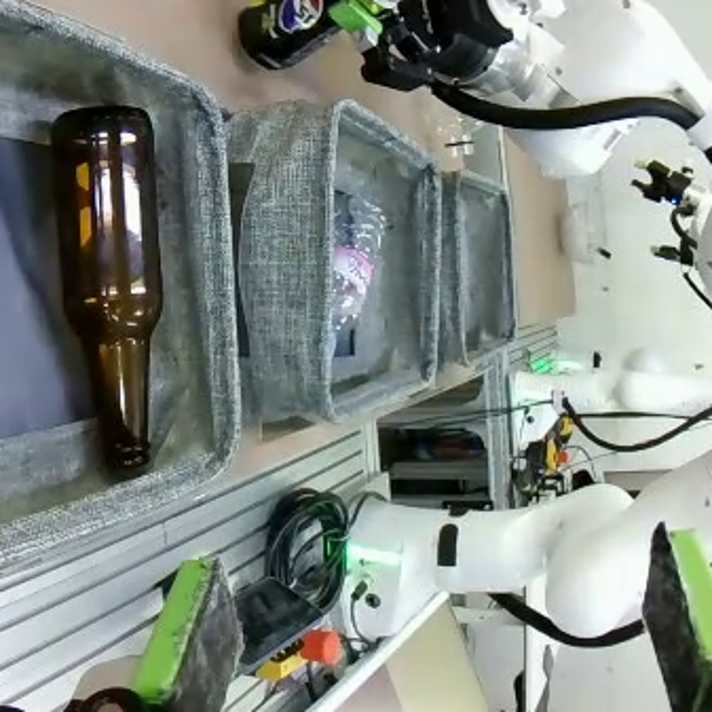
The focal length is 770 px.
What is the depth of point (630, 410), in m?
2.056
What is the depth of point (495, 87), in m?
0.645
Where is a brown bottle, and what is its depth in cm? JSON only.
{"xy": [104, 142], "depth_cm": 37.3}
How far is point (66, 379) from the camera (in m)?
0.413
